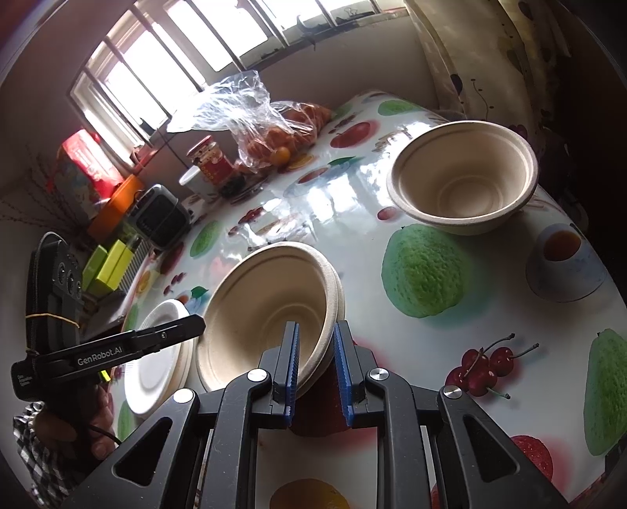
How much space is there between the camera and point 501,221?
4.71 inches

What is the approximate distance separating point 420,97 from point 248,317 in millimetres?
719

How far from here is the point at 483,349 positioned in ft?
0.391

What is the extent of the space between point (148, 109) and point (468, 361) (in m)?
0.975

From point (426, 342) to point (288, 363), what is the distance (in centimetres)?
10.6

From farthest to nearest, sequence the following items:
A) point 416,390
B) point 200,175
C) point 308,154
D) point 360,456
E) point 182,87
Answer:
1. point 182,87
2. point 200,175
3. point 308,154
4. point 360,456
5. point 416,390

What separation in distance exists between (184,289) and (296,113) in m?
0.393

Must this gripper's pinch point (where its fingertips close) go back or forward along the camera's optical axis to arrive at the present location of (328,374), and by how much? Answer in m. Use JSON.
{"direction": "forward", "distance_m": 0.037}

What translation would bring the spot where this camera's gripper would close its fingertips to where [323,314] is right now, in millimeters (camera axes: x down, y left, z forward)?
(0, -7, 51)

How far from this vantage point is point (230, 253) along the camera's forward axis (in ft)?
1.100

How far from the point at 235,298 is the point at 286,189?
0.225m

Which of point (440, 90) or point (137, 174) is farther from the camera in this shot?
point (137, 174)

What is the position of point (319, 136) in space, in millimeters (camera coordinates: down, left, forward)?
(-271, -13, 452)

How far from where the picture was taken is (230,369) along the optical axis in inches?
6.55

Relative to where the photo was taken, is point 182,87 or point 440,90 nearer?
point 440,90

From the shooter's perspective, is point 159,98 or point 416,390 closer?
point 416,390

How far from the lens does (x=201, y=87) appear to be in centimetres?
50.7

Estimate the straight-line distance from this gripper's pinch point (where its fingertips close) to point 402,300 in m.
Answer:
0.080

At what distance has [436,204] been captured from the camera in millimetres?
195

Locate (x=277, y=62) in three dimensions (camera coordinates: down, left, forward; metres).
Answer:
(-0.540, 0.094, 0.464)

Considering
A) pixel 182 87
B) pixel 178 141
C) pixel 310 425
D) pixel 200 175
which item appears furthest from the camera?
pixel 178 141

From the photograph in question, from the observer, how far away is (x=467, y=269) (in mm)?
155

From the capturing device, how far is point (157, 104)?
0.515m

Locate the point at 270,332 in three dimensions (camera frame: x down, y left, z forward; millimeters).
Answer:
(58, 37, 203)

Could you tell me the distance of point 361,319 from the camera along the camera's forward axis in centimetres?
18.2

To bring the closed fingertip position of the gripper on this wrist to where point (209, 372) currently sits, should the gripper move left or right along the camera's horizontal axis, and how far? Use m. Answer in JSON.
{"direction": "left", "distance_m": 0.077}

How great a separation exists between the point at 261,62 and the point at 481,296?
2.331ft
